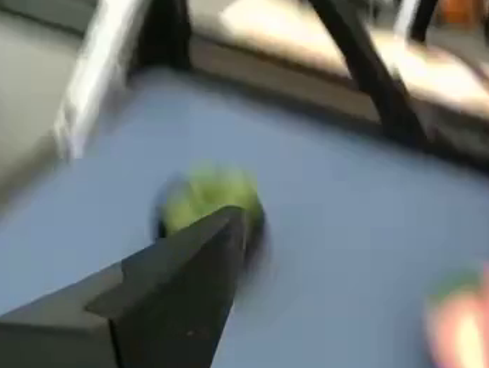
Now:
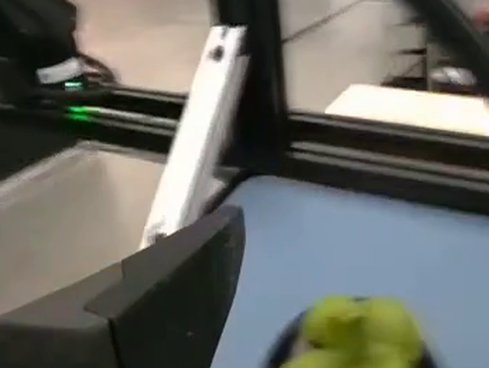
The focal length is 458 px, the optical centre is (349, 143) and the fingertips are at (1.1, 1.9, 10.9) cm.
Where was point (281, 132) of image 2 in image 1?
[182, 39]
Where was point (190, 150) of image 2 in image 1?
[98, 59]
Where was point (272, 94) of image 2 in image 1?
[175, 2]
